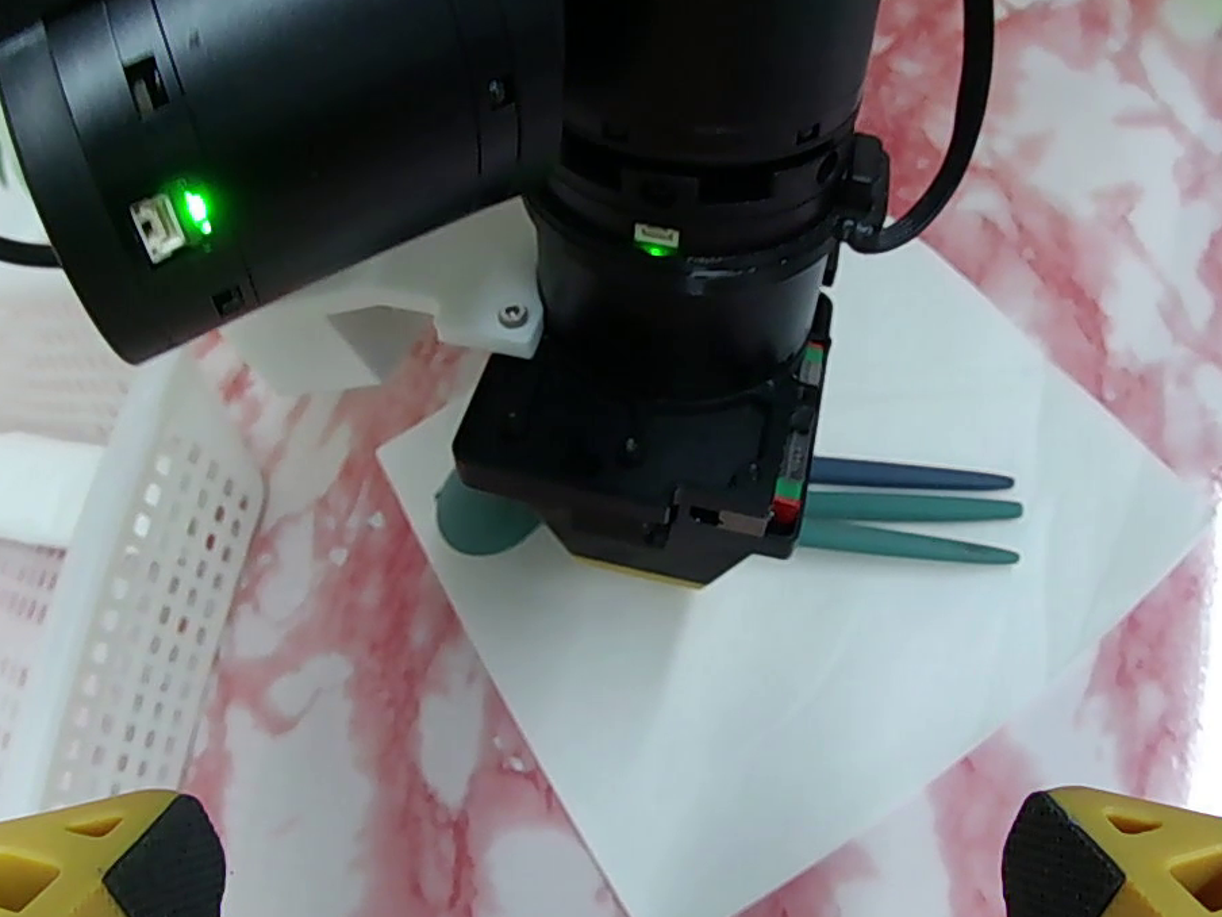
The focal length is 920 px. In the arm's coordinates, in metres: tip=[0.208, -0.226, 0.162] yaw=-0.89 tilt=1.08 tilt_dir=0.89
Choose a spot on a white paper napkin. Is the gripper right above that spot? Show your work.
White paper napkin: pixel (717, 739)
Where the gripper would land: (772, 875)
Error right in the picture: about -0.013 m
Error up in the picture: about 0.041 m
Picture right, in the arm's axes = (cos(yaw), sin(yaw)) = (cos(-0.89), sin(-0.89)) = (0.629, -0.777)
Picture up, in the arm's axes = (-sin(yaw), cos(yaw)) = (0.777, 0.629)
Move = error right * picture right + error up * picture up = -0.013 * (0.629, -0.777) + 0.041 * (0.777, 0.629) = (0.024, 0.036) m
New position = tip + move = (0.208, -0.226) + (0.024, 0.036) = (0.232, -0.190) m
Length of the move = sqrt(0.024^2 + 0.036^2) = 0.043 m
Lined up (within 0.02 m)? 0.043 >= 0.02, so no
